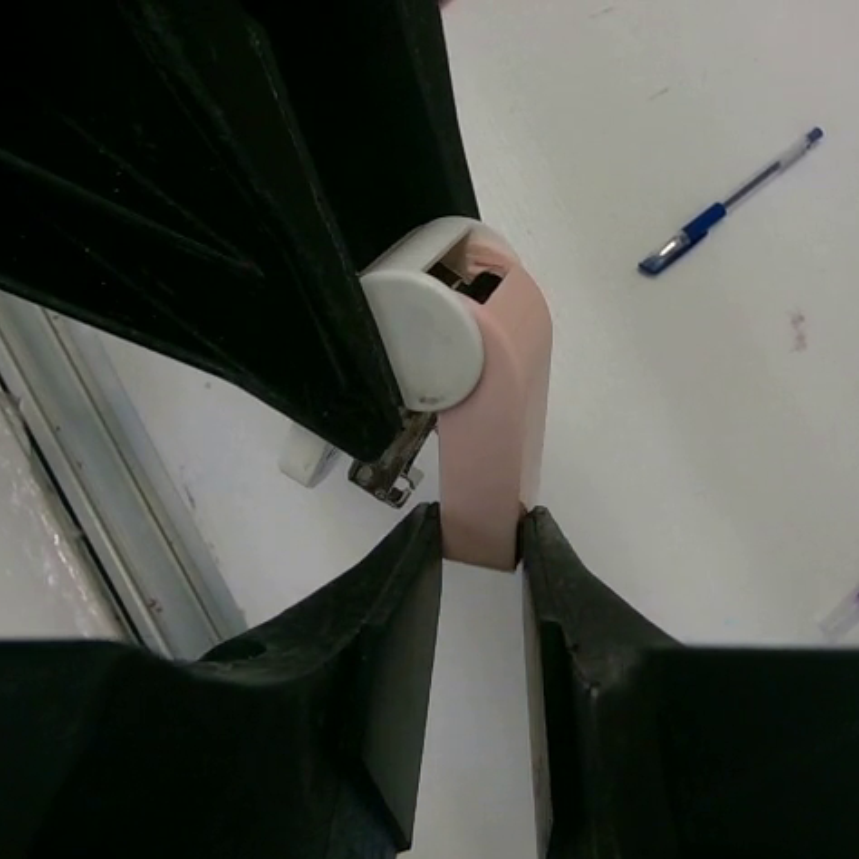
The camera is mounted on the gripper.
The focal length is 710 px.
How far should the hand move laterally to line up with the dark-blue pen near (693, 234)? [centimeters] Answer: right 11.9 cm
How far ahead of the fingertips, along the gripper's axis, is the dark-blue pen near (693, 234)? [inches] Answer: approx. 11.8 in
